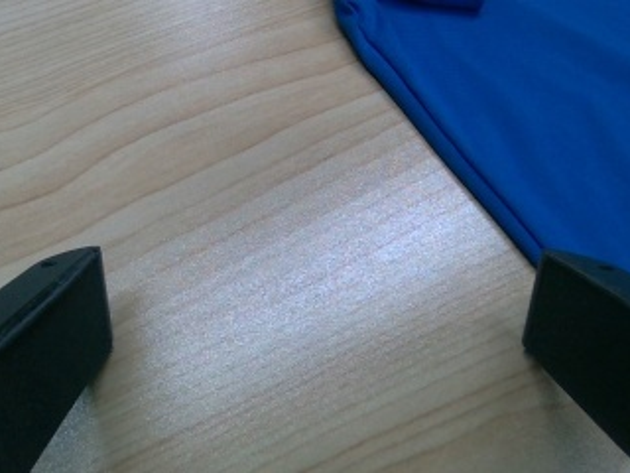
Of the point at (160, 44) and the point at (546, 245), which has the smaller depth? Reply in plain English.
Answer: The point at (546, 245) is the nearer one.
For this image, determine the depth of the point at (599, 389). Answer in mm. Reply in plain English.
Answer: I'd estimate 74 millimetres.
Guess how far the point at (197, 363) is from the lens. Answer in mm. Reply in plain English.
Answer: 93 millimetres, roughly.
